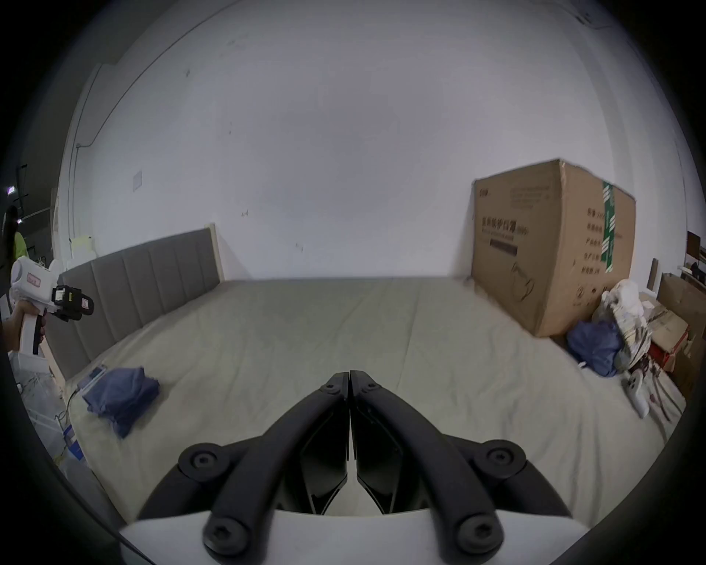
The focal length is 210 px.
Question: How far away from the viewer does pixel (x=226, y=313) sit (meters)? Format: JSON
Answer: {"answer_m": 0.724}

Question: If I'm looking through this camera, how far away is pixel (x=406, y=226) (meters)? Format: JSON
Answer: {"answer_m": 0.994}

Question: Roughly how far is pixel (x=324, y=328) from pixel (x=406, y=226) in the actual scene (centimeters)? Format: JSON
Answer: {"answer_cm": 66.4}

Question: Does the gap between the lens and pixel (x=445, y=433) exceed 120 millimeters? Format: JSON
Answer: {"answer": true}

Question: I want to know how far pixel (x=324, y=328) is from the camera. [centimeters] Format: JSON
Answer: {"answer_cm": 61.1}

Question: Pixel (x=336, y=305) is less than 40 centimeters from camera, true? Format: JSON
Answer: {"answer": false}

